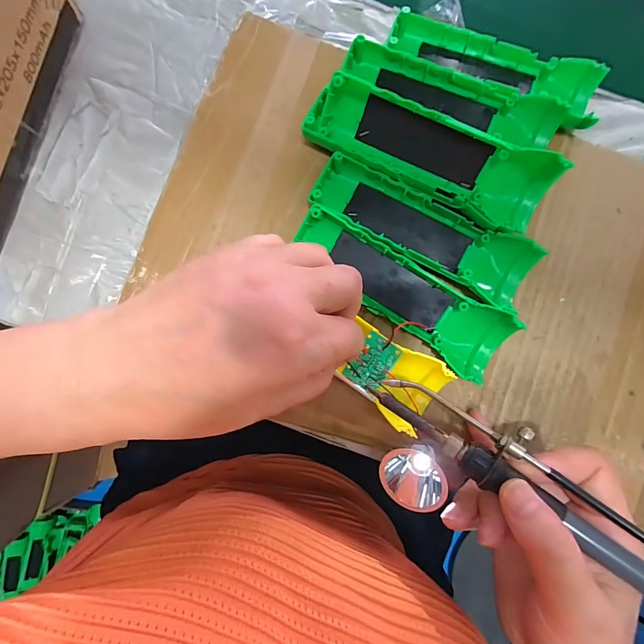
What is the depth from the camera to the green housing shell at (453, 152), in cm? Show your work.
Edge pixels: (309, 111), (543, 197)
Real size parallel to the image plane ≈ 17.4 cm
Size in pixels = √((543 − 309)² + (197 − 111)²) = 249 px
Focal length ≈ 360 px
Depth = focal length × real size ÷ size in pixels = 360 × 17.4 ÷ 249 = 25.2 cm
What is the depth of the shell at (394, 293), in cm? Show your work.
Edge pixels: (295, 235), (497, 348)
Real size parallel to the image plane ≈ 16.3 cm
Size in pixels = √((497 − 295)² + (348 − 235)²) = 231 px
Depth = focal length × real size ÷ size in pixels = 360 × 16.3 ÷ 231 = 25.4 cm
